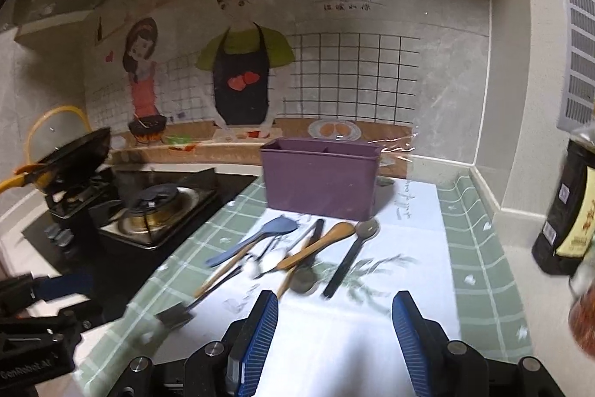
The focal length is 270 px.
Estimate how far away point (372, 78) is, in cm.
48.2
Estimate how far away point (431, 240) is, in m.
0.387
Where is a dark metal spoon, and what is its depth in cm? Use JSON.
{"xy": [351, 257], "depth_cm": 35.5}
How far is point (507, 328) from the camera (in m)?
0.234
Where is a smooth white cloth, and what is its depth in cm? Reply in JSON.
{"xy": [348, 367], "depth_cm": 22.2}
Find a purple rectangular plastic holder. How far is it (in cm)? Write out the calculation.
Position in the image: (320, 185)
Edges: (262, 171), (376, 183)
Apparent size = sqrt((376 - 262)^2 + (183 - 171)^2) = 115 px
Actual size: about 18.2 cm
Depth = focal length * actual size / apparent size = 270 * 18.2 / 115 = 42.7 cm
